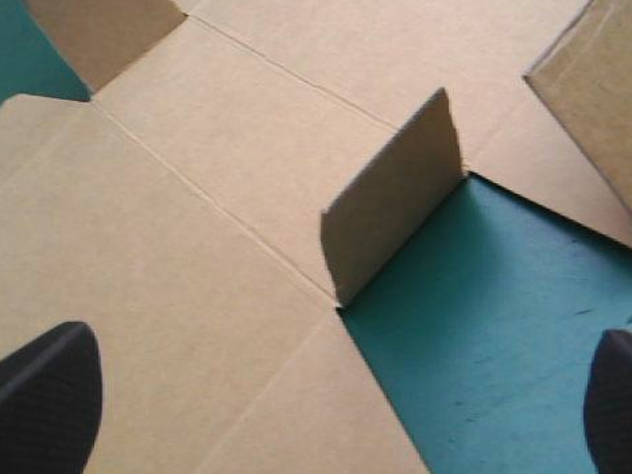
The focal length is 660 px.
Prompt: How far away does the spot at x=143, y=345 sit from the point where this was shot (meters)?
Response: 0.362 meters

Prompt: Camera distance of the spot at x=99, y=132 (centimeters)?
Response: 46.6 centimeters

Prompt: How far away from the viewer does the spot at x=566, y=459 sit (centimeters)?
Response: 25.7 centimeters

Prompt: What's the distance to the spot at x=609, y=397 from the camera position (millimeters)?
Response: 113 millimeters

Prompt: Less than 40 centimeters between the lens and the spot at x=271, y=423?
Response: yes

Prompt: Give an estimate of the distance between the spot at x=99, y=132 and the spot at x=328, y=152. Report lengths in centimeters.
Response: 18.2 centimeters

